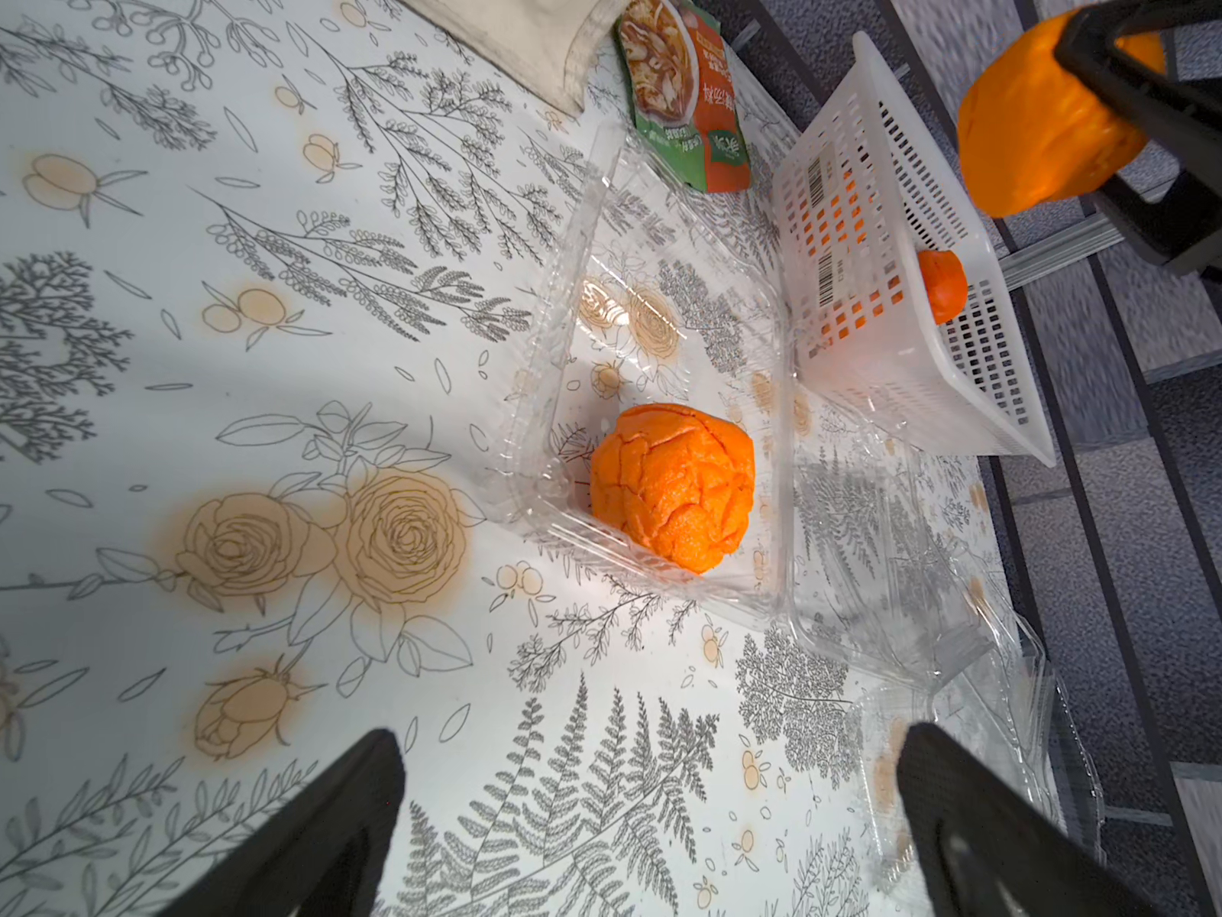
Question: Could you tell me the width of the orange at 675,460?
Answer: approx. 64 mm

Question: Which one is more distant from the lens: the container at 655,316 or the orange at 675,460?
Answer: the container

